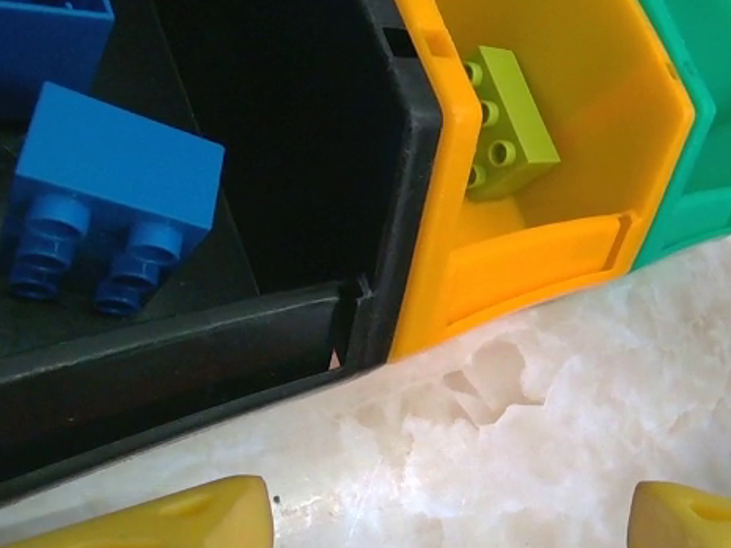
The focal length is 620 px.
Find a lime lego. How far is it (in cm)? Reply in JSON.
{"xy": [506, 123], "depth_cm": 21.9}
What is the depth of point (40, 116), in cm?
10.4
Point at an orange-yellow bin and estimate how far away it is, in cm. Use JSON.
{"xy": [582, 44], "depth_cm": 22.1}
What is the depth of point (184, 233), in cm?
11.7
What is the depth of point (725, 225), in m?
0.31
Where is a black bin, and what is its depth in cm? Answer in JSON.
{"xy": [293, 76], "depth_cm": 14.0}
